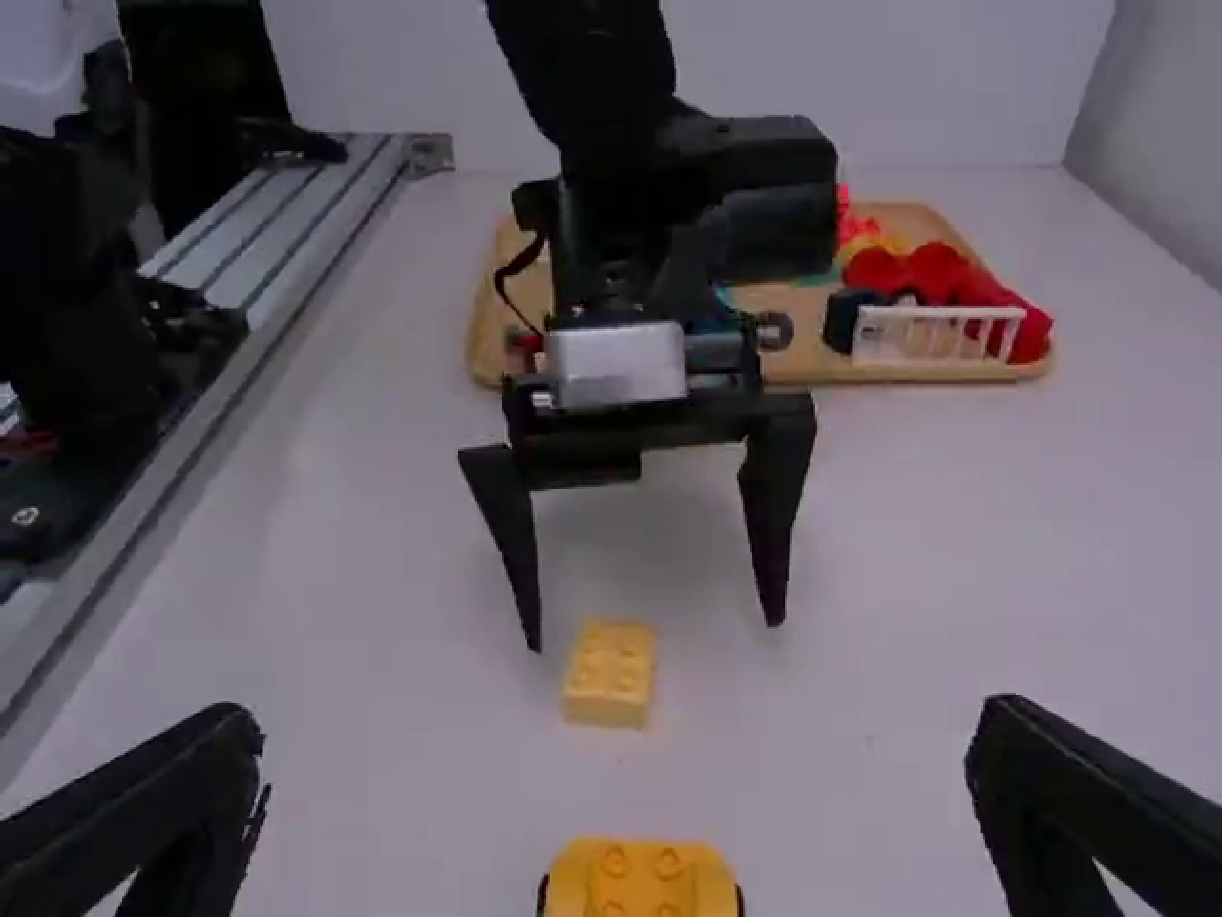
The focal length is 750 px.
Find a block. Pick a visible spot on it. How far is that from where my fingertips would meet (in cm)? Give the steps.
Where the fingertips would meet: at (618, 742), depth ≈ 9.5 cm
Block: at (608, 679), depth ≈ 28.8 cm
Ahead = object depth - fingertip depth = 28.8 - 9.5 = 19.3 cm
Right of the fingertips ≈ -0.3 cm
Down from the fingertips ≈ 4.6 cm
Total distance = sqrt(ahead^2 + right^2 + down^2) = sqrt(19.3^2 + (-0.3)^2 + 4.6^2) = 19.8 cm
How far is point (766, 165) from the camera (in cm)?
30.5
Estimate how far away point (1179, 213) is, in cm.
62.3
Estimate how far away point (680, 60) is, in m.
0.707
